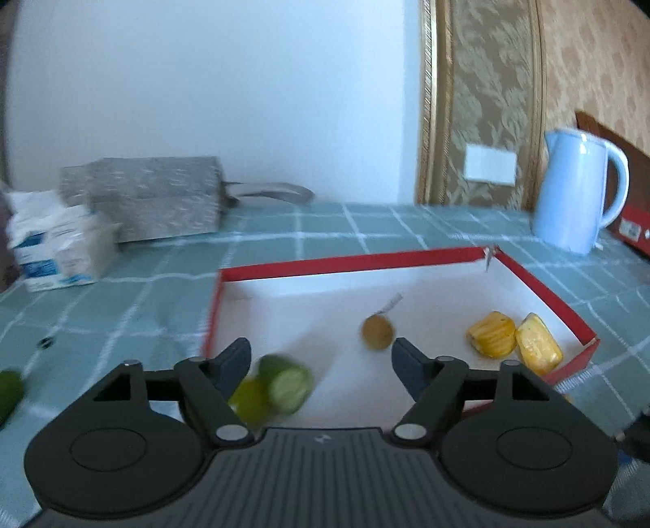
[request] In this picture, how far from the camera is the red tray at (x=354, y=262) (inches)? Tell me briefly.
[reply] From the viewpoint of this photo, the red tray at (x=354, y=262) is 12.2 inches away.
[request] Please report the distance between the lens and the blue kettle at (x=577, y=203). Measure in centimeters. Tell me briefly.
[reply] The distance from the camera to the blue kettle at (x=577, y=203) is 41.0 centimeters.
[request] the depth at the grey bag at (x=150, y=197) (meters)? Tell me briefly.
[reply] From the lens, the grey bag at (x=150, y=197) is about 0.400 meters away.
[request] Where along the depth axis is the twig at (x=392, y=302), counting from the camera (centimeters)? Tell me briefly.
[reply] Relative to the camera, the twig at (x=392, y=302) sits at a depth of 28.9 centimeters.
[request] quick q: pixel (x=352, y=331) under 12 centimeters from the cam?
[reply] No
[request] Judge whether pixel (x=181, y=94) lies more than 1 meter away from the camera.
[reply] No
